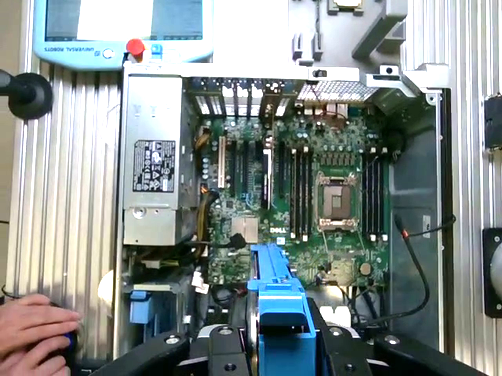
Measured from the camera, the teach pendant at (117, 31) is 521 mm away.
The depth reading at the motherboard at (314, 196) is 531 mm.
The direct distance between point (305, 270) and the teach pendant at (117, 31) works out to 520 mm.
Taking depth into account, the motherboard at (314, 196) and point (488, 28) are 466 mm apart.
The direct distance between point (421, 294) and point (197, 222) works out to 327 mm.
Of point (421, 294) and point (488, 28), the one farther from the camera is point (488, 28).
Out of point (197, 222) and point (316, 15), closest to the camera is point (197, 222).
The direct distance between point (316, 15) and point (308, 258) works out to 438 mm.
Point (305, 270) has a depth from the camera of 527 mm.
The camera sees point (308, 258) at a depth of 528 mm.
